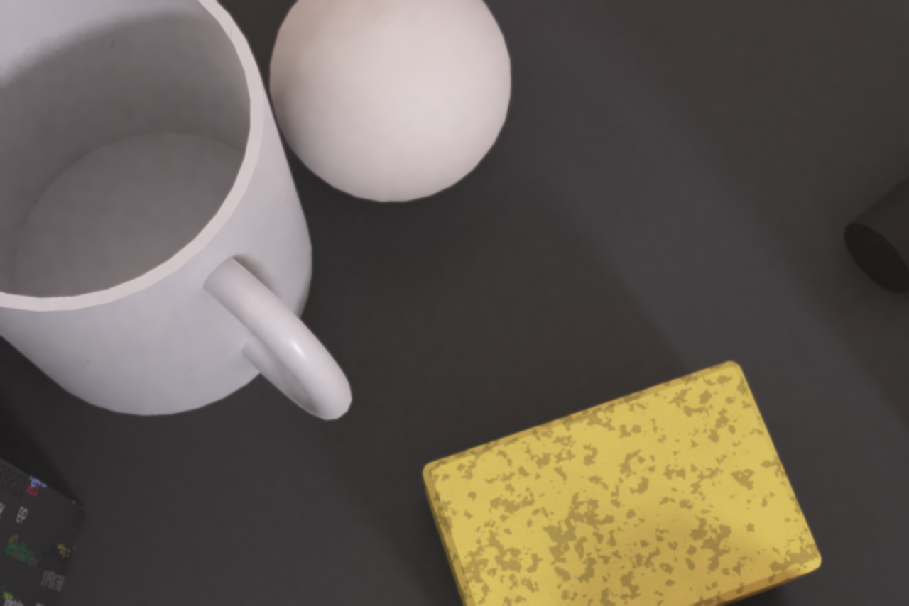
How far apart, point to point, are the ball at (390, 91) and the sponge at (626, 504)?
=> They're about 5 in apart.
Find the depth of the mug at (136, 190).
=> Estimated at 16 in.
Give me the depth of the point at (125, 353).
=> Maybe 13 in.
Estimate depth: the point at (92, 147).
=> 16 in, roughly.
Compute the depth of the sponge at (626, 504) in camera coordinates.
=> It's roughly 13 in from the lens.
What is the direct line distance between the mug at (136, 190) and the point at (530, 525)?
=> About 6 in, straight-line.
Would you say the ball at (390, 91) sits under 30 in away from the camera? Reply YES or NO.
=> YES
